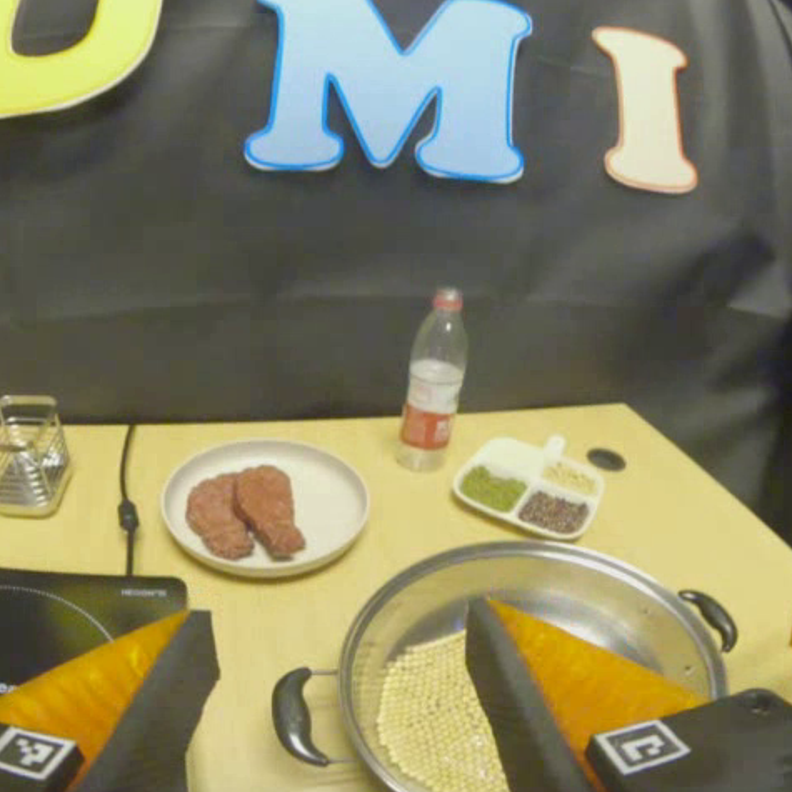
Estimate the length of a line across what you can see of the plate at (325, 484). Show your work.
Physical span: about 20.9 cm
Opposite edges: (162, 508), (367, 508)
Span in the image = 367 - 162 = 205 px
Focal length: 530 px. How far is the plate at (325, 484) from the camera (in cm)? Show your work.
Depth = focal length * physical span / span in the image = 530 * 20.9 / 205 = 54.0 cm
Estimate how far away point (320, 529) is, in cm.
50.5
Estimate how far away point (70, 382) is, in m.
0.633
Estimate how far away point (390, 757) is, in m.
0.252
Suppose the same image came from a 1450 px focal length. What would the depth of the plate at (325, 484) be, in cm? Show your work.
Depth = focal length * physical span / span in the image = 1450 * 20.9 / 205 = 147.8 cm
